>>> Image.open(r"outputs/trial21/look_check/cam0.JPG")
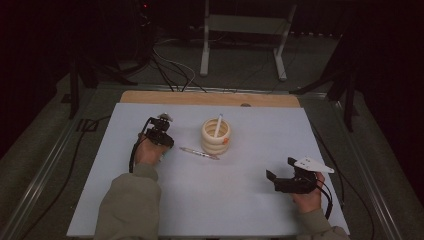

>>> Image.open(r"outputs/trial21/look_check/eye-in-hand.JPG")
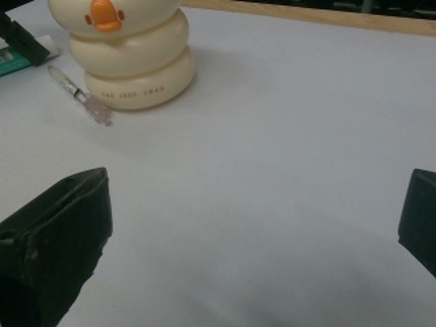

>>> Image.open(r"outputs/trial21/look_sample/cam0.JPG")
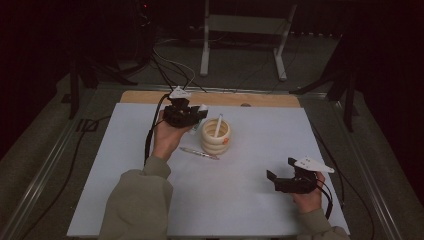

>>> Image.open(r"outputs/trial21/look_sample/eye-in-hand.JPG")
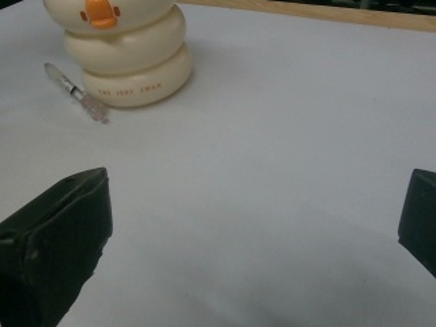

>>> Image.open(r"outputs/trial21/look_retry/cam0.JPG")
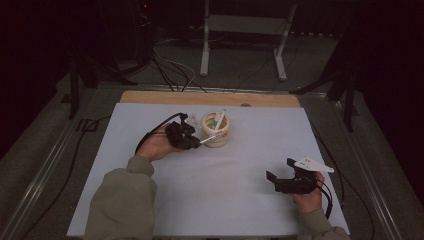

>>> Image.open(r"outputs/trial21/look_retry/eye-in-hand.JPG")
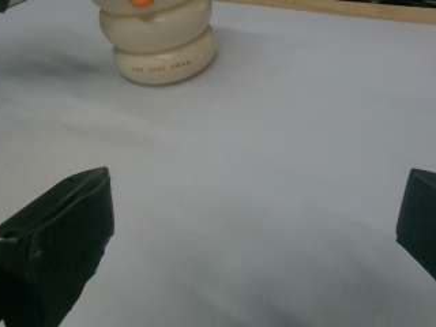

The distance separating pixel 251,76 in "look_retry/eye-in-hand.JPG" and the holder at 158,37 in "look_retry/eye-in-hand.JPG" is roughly 90 mm.
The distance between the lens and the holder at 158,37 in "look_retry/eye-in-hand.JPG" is 235 mm.
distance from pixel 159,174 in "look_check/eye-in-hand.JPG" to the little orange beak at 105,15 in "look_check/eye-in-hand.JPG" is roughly 114 mm
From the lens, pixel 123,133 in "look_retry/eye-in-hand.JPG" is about 243 mm away.
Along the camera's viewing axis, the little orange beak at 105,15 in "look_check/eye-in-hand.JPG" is 200 mm out.
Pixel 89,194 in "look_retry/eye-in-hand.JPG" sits 75 mm from the camera.
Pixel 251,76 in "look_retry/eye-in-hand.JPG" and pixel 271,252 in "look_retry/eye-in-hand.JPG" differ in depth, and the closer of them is pixel 271,252 in "look_retry/eye-in-hand.JPG".
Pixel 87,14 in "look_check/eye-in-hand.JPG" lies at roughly 202 mm from the camera.
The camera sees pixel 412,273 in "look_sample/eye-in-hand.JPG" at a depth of 146 mm.
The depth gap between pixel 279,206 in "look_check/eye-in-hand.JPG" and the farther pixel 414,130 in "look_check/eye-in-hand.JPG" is 31 mm.
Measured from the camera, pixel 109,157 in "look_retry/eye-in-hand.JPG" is 226 mm away.
